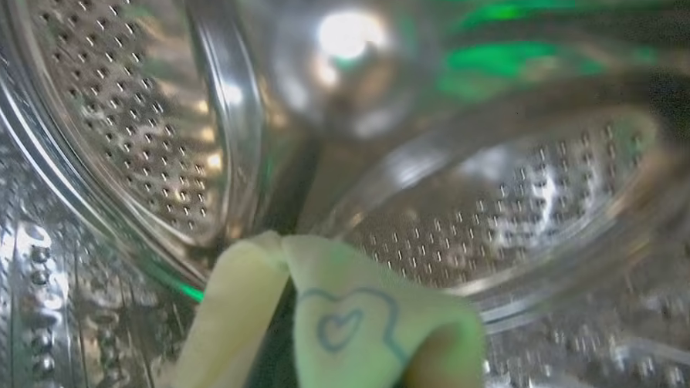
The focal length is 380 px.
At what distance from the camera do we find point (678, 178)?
0.231 meters

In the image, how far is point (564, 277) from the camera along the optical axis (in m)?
0.268

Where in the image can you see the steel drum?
(127, 96)

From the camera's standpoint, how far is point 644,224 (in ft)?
0.794

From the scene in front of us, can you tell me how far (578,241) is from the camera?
26.4 cm

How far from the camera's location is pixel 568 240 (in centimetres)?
26.7

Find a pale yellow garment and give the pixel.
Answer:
[360,328]

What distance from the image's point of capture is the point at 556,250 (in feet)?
0.894
